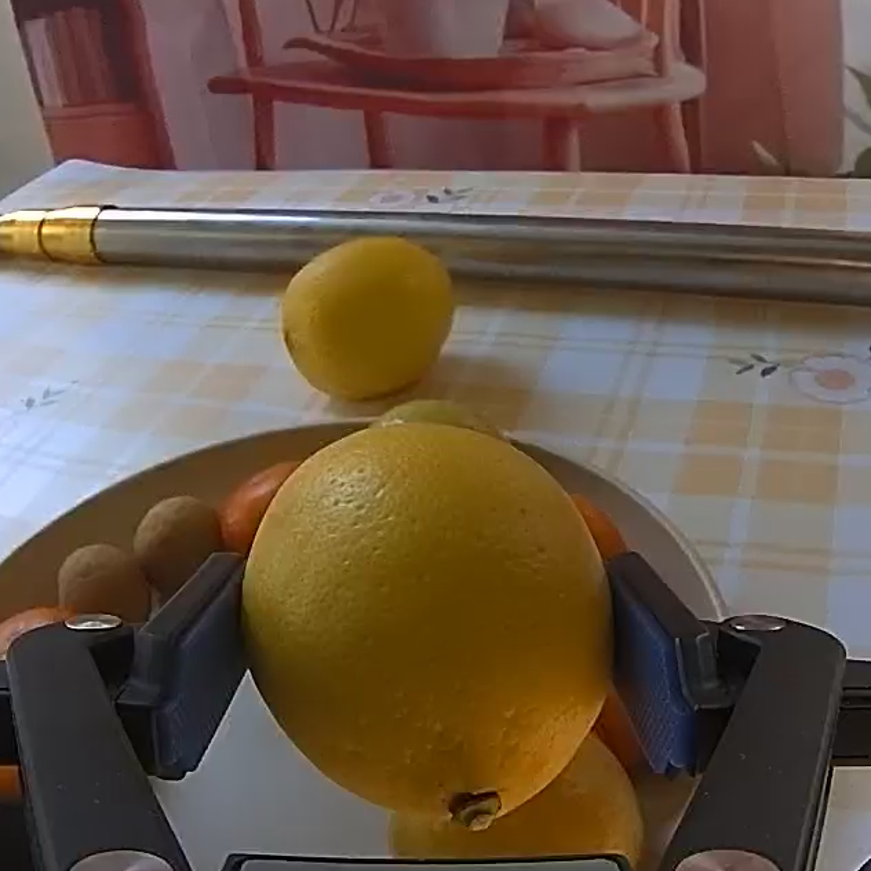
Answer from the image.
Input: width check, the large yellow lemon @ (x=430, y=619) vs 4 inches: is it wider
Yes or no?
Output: no
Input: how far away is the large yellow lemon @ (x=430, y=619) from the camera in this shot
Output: 4.4 inches
